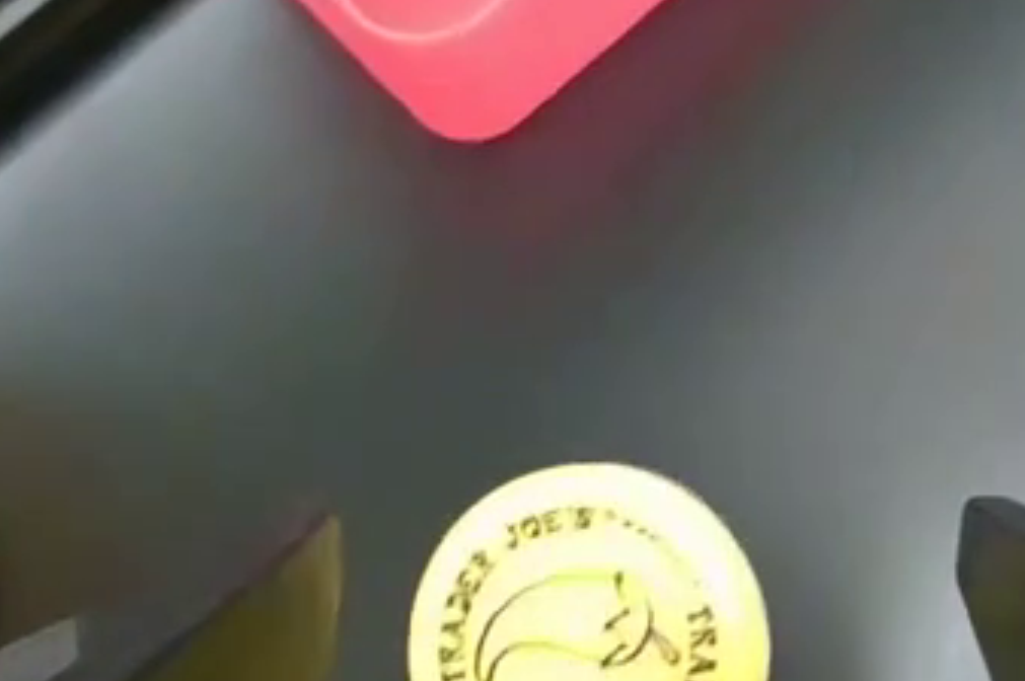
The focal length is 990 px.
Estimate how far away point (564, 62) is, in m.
0.253
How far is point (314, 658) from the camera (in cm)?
9.7
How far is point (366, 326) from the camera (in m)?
0.258
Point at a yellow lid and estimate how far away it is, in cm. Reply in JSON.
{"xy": [585, 646], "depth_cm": 13.0}
